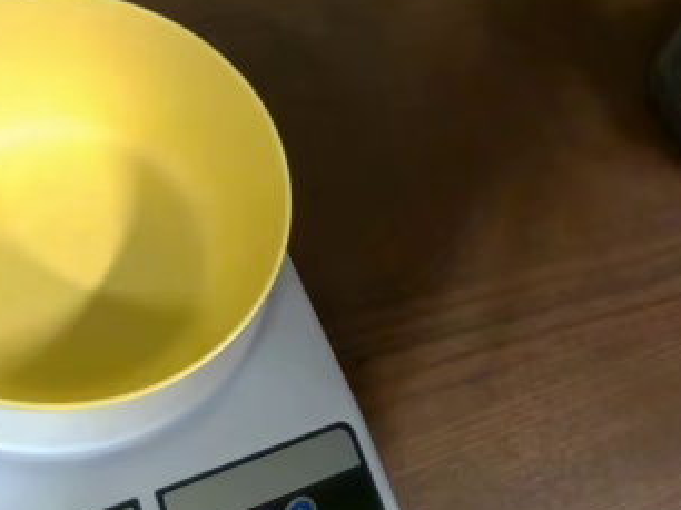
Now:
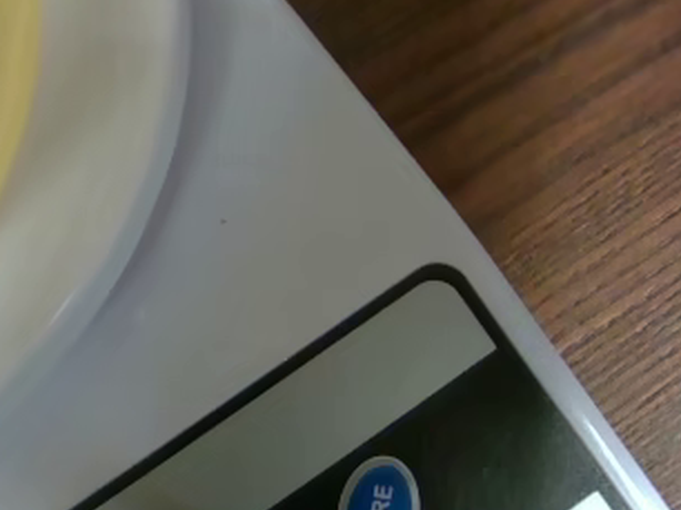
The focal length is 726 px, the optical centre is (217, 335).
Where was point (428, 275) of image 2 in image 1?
[339, 425]
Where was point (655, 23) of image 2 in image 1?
[458, 343]
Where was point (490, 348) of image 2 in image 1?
[358, 463]
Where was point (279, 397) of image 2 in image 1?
[269, 460]
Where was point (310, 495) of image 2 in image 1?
[272, 505]
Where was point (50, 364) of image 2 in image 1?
[180, 419]
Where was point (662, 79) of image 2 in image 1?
[456, 369]
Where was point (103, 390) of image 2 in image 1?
[196, 437]
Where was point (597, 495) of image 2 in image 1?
out of view
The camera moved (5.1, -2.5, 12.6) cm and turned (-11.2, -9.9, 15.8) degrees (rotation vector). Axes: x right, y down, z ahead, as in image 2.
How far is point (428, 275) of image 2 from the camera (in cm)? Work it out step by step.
In image 1: (339, 425)
Lens distortion: small
Corrected for the turn = (339, 425) rotated by (11.2, 9.9, -15.8) degrees = (473, 229)
Disparity in y = 229 - 275 = -46 px
Pixels from centre = 229 - 335 = -106 px
Depth = (focal length * move down - pixels from centre * move ahead) / disparity = (726 * (-2.5) - (-106) * 12.6) / (-46) = (-1815 - (-1335.6)) / (-46) = -479.4 / (-46) = 10.4 cm
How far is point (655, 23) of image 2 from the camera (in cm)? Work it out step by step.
In image 1: (458, 343)
Lens distortion: small
Corrected for the turn = (458, 343) rotated by (11.2, 9.9, -15.8) degrees = (586, 104)
Disparity in y = 104 - 23 = 81 px
Pixels from centre = 104 - 335 = -231 px
Depth = (focal length * move down - pixels from centre * move ahead) / disparity = (726 * (-2.5) - (-231) * 12.6) / 81 = (-1815 - (-2910.6)) / 81 = 1095.6 / 81 = 13.5 cm
